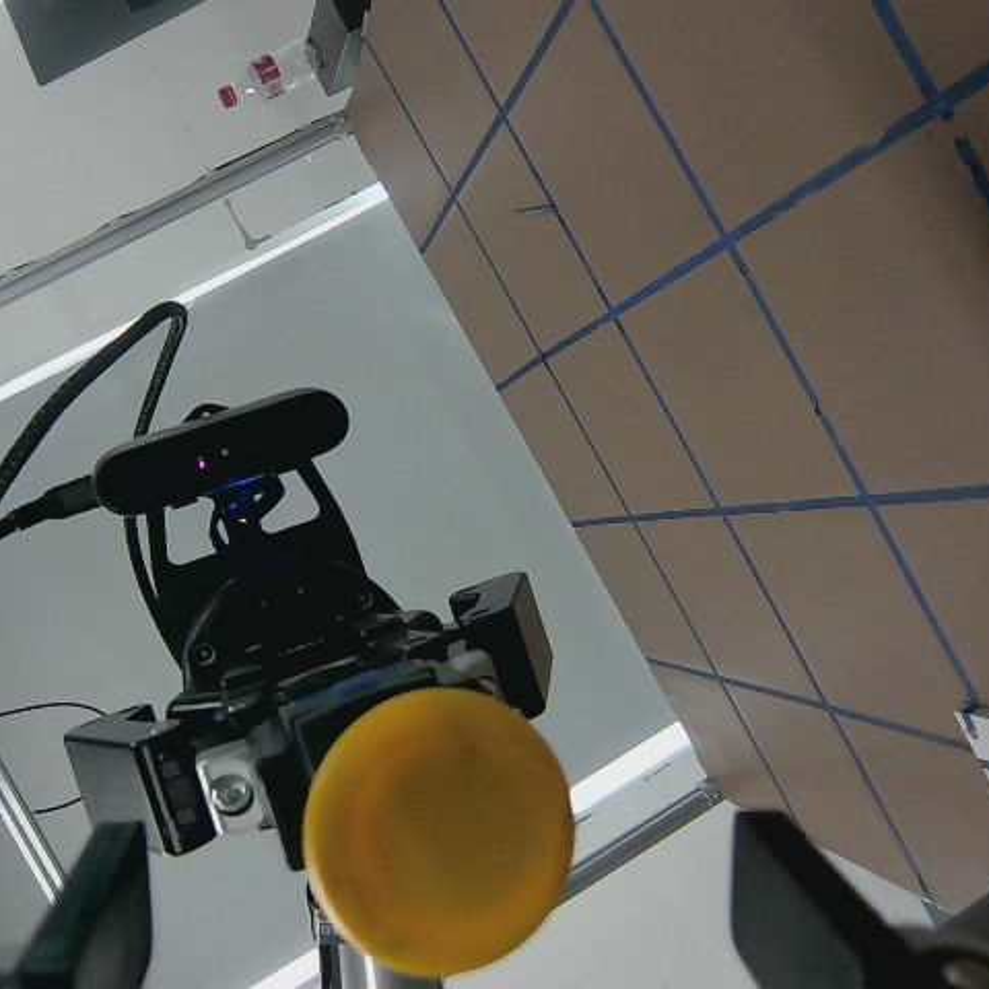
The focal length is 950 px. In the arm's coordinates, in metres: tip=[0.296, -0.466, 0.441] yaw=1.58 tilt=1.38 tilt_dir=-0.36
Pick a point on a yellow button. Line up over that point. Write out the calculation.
Yellow button: at (439, 829)
Where the gripper would land: (543, 782)
Offset right in the image ~ -0.003 m
Offset up in the image ~ 0.001 m
Image right, in the arm's axes = (cos(yaw), sin(yaw)) = (cos(1.58), sin(1.58)) = (-0.009, 1.000)
Image up, in the arm's axes = (-sin(yaw), cos(yaw)) = (-1.000, -0.009)
Move = offset right * image right + offset up * image up = -0.003 * (-0.009, 1.000) + 0.001 * (-1.000, -0.009) = (-0.001, -0.003) m
Target = tip + move = (0.296, -0.466) + (-0.001, -0.003) = (0.295, -0.469) m
Distance to move = sqrt((-0.001)**2 + (-0.003)**2) = 0.003 m
Lined up already (within 0.02 m)? 0.003 < 0.02, so yes
